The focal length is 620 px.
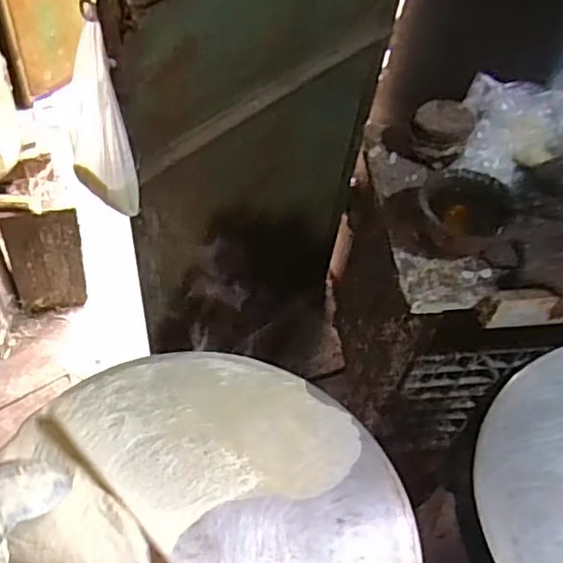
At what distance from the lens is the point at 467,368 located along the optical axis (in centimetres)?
100.5

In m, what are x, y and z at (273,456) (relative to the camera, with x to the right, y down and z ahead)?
(-0.008, 0.169, 0.589)

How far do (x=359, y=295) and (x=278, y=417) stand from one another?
578 mm

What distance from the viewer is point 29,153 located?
151.8 cm

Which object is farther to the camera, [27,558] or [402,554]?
[402,554]

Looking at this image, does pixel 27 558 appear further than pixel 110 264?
No

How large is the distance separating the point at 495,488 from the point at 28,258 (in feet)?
4.71

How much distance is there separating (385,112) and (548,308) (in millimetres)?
914

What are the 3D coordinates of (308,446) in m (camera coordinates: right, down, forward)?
(0.026, 0.162, 0.604)

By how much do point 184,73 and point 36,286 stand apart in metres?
1.00

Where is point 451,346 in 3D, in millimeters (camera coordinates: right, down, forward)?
(246, 102, 969)

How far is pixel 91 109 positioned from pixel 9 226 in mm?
823

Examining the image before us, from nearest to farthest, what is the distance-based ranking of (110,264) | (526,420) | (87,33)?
1. (526,420)
2. (87,33)
3. (110,264)

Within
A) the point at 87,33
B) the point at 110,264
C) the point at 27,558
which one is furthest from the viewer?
the point at 110,264

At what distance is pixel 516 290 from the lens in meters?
0.78

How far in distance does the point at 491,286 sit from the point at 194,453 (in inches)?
16.54

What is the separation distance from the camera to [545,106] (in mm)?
872

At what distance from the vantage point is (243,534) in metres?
0.53

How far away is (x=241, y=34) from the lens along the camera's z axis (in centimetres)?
108.4

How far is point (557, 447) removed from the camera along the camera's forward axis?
0.65 meters

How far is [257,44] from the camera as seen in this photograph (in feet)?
3.70

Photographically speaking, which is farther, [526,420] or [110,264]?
[110,264]

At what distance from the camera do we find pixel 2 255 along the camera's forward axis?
5.362ft
